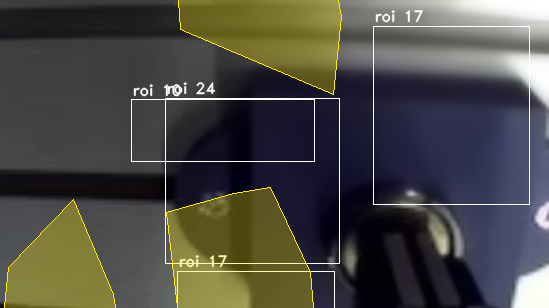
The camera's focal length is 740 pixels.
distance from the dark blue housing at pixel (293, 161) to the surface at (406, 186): 2.9 centimetres
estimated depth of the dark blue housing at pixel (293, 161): 18.3 centimetres
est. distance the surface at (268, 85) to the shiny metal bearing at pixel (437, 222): 5.4 centimetres
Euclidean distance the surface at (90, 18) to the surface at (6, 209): 6.7 centimetres
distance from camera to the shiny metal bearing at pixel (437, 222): 17.9 centimetres
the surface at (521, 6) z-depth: 18.8 centimetres
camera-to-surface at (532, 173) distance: 18.1 centimetres
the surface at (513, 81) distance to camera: 19.2 centimetres
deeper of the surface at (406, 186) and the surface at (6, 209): The surface at (6, 209)
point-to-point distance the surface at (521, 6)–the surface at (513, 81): 2.1 centimetres
